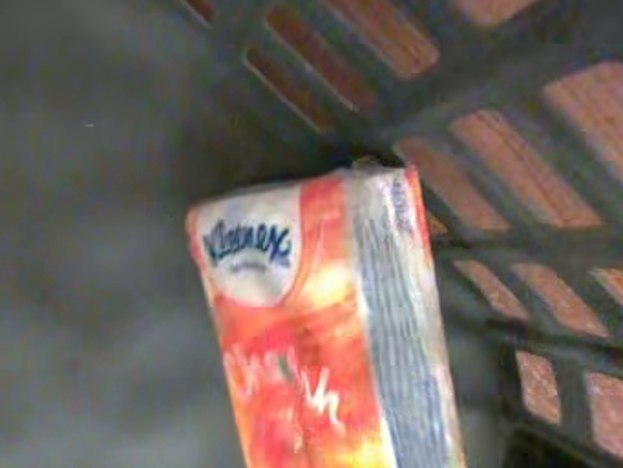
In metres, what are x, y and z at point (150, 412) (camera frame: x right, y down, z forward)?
(-0.048, 0.053, 0.170)

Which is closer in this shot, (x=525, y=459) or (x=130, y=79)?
(x=525, y=459)

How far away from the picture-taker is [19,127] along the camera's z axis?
0.161 meters

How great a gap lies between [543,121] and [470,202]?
0.138 ft

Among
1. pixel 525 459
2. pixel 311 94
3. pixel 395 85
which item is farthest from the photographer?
pixel 311 94

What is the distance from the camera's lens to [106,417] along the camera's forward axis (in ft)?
0.550

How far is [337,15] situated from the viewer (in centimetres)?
11.7

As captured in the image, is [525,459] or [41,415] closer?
[525,459]

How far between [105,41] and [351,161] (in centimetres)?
7.8

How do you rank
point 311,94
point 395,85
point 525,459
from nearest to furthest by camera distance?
point 525,459 → point 395,85 → point 311,94

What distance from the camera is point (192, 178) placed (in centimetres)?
17.2

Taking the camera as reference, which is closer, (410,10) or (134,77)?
(410,10)

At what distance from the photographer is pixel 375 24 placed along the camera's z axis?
11.1cm

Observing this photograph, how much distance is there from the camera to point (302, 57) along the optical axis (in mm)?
144

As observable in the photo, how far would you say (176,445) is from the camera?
0.172 metres

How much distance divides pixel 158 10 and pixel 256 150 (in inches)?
1.93

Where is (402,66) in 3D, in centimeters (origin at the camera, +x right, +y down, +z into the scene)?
(1.7, -3.1, 11.5)

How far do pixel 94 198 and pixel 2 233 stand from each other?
1.10 inches

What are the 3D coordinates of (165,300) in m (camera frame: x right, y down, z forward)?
(-0.043, 0.020, 0.171)

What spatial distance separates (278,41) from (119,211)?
6.5cm

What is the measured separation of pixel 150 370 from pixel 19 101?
0.086m

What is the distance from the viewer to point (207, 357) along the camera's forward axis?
0.174m

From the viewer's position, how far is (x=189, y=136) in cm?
17.1
